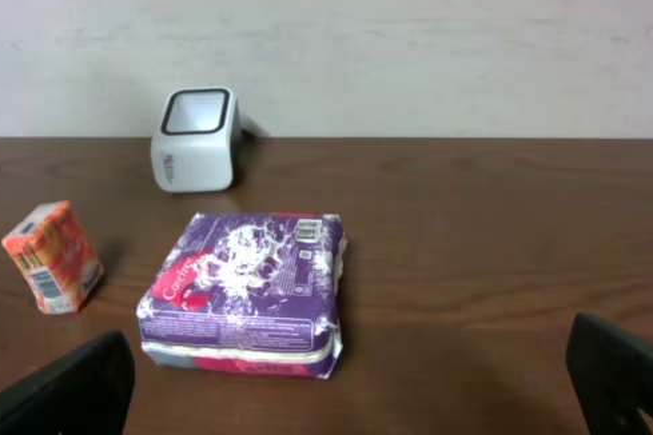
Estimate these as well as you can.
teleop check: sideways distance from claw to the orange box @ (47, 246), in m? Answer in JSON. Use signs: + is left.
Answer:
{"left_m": 0.209}
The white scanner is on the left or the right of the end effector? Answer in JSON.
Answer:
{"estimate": "left"}
